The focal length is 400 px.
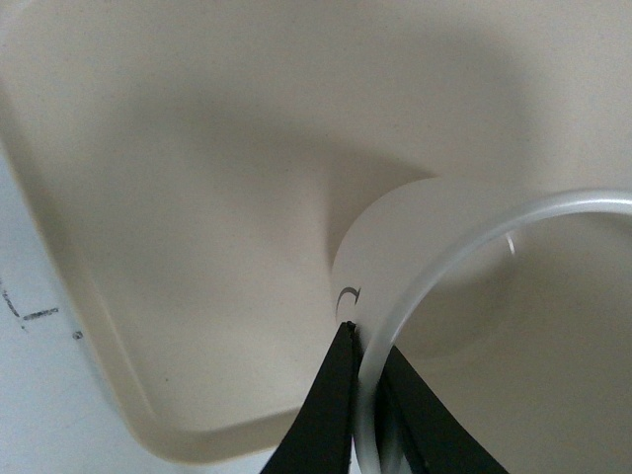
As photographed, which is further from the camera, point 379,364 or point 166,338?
point 166,338

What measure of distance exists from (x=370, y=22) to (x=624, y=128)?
0.122 meters

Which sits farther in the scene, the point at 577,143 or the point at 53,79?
the point at 577,143

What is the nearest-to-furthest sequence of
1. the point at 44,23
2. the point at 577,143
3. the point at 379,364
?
the point at 379,364 → the point at 44,23 → the point at 577,143

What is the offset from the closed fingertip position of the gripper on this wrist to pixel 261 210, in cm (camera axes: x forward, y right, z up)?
(6.5, -3.2, 3.5)

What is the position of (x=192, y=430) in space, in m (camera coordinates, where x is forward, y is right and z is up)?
(0.181, -0.057, -0.087)

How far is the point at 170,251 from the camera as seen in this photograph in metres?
0.167

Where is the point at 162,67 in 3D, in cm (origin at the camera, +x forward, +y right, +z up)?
(15.4, -6.0, 6.9)

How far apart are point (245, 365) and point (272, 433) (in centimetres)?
3.6

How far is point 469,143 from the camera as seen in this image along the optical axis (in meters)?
0.168

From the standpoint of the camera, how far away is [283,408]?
0.183m

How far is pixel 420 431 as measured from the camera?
0.065 m

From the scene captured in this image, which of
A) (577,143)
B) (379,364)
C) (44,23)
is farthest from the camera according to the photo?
(577,143)

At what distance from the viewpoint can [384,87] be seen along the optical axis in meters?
0.161

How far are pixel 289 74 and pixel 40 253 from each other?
0.418 feet

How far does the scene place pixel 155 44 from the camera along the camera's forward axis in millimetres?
153

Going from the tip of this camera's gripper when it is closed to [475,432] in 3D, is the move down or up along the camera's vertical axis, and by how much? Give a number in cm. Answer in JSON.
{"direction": "down", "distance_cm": 4.7}

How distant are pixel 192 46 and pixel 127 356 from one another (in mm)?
134

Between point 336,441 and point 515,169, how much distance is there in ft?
0.500

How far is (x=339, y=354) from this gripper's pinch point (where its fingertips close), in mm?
18

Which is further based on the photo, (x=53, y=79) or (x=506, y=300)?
(x=506, y=300)

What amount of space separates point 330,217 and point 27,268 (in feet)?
0.425

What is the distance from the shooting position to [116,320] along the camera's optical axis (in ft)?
0.557

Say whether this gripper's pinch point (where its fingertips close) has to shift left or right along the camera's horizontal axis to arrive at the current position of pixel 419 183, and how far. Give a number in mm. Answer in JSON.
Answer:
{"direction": "right", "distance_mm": 35}

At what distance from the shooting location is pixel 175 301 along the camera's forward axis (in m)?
0.171

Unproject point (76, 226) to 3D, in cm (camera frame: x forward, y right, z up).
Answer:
(16.2, -9.9, 0.7)

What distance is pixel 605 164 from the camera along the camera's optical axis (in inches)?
6.91
